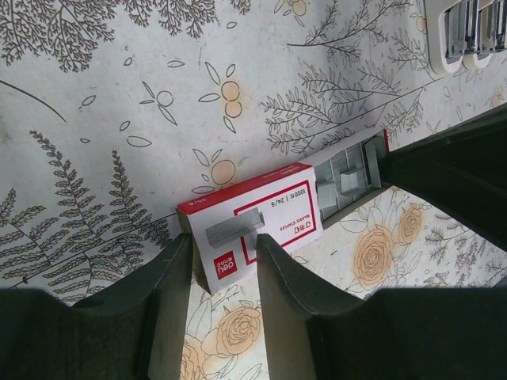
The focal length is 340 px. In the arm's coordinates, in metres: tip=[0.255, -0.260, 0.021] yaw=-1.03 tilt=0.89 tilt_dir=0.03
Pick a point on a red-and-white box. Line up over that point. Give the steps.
Red-and-white box: pixel (279, 193)
Going straight down, the gripper lands at: (225, 236)
Error right in the image ~ 0.025 m
Error up in the image ~ 0.018 m
Image right, in the arm's axes = (cos(yaw), sin(yaw)) = (cos(-1.03), sin(-1.03)) = (0.515, -0.857)
Image up, in the arm's axes = (-sin(yaw), cos(yaw)) = (0.857, 0.515)
Move = error right * image right + error up * image up = 0.025 * (0.515, -0.857) + 0.018 * (0.857, 0.515) = (0.028, -0.012) m
Target = tip + move = (0.255, -0.260) + (0.028, -0.012) = (0.283, -0.272) m
Length of the move = sqrt(0.028**2 + (-0.012)**2) = 0.030 m
Lined up to begin with (within 0.02 m)? 0.030 >= 0.02, so no
